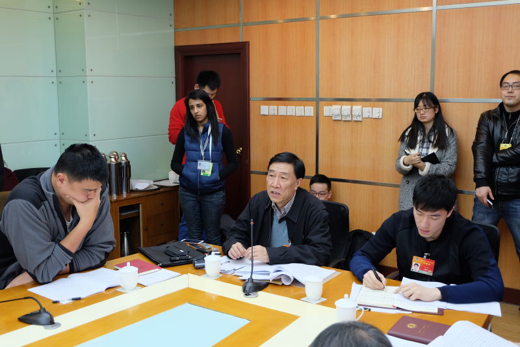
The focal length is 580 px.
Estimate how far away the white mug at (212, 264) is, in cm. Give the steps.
Opposite edges: (212, 253), (213, 278)
Real size parallel to the image plane ≈ 12.3 cm
Apparent size = √((213 - 212)² + (278 - 253)²) = 25 px
Distance = focal length · real size / apparent size = 580 · 12.3 / 25 = 285.4 cm
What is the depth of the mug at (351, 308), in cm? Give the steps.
Opposite edges: (335, 309), (364, 309)
Real size parallel to the image plane ≈ 11.4 cm
Apparent size = 364 - 335 = 29 px
Distance = focal length · real size / apparent size = 580 · 11.4 / 29 = 228.0 cm
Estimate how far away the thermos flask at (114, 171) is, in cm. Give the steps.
Opposite edges: (114, 151), (114, 196)
Real size parallel to the image plane ≈ 41.8 cm
Apparent size = 196 - 151 = 45 px
Distance = focal length · real size / apparent size = 580 · 41.8 / 45 = 538.8 cm
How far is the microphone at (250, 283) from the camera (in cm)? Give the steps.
Opposite edges: (252, 219), (243, 295)
Real size parallel to the image plane ≈ 35.9 cm
Apparent size = √((252 - 243)² + (295 - 219)²) = 77 px
Distance = focal length · real size / apparent size = 580 · 35.9 / 77 = 270.4 cm
